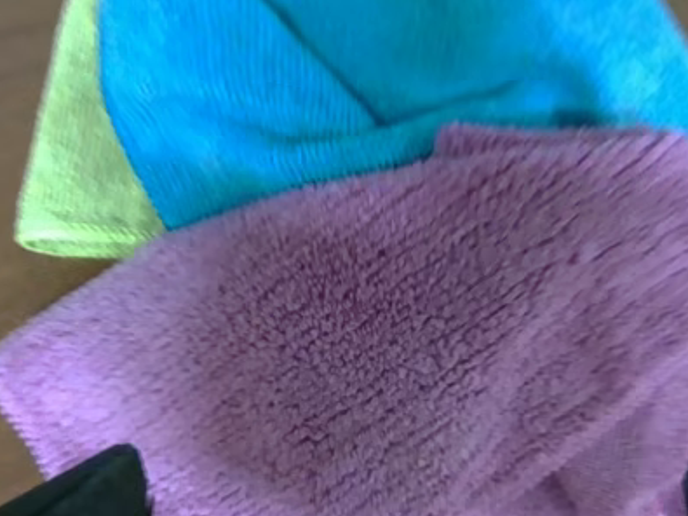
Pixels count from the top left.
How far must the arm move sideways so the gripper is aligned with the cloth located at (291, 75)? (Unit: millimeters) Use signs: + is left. 29
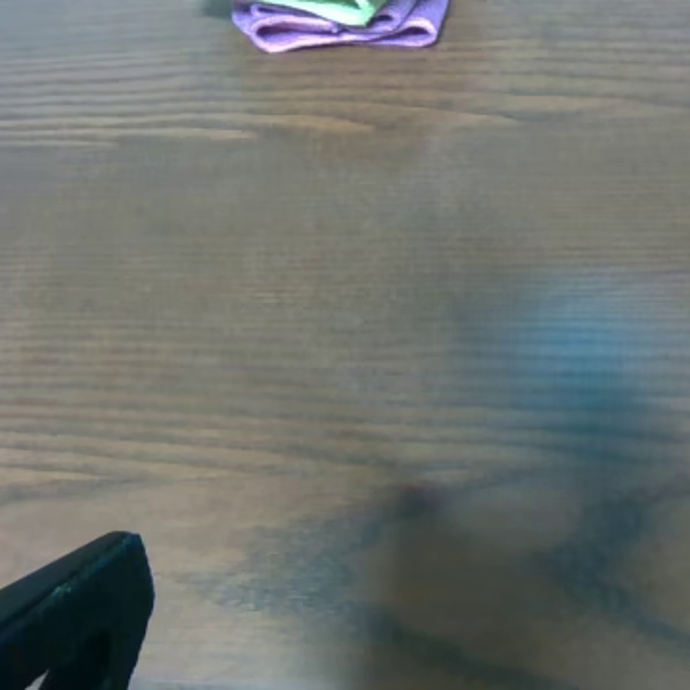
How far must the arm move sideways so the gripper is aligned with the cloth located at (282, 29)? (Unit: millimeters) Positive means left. 82
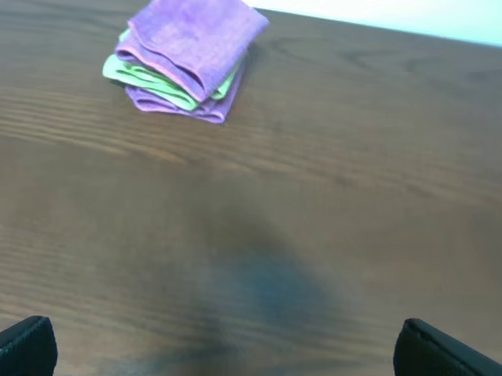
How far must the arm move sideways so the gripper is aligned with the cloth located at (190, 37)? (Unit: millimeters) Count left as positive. 33
